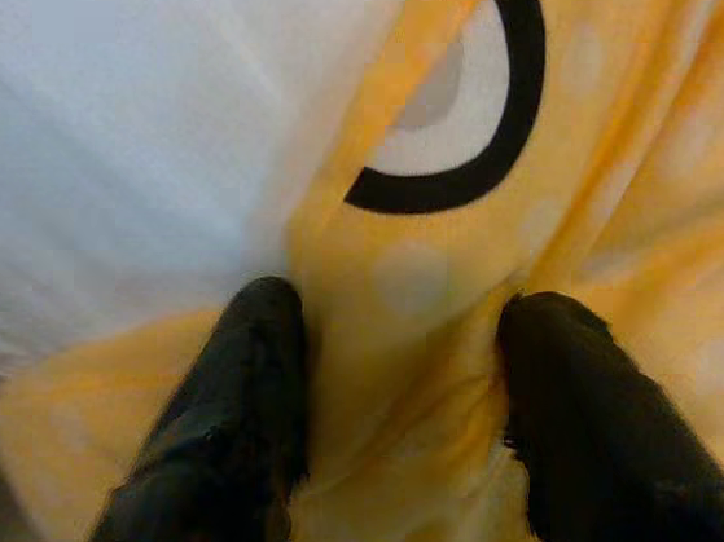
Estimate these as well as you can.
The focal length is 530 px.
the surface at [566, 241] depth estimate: 9 centimeters
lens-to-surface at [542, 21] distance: 8 centimeters
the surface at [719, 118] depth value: 9 centimeters
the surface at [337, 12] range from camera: 8 centimeters
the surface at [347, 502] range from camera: 10 centimeters
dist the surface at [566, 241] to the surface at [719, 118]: 3 centimeters
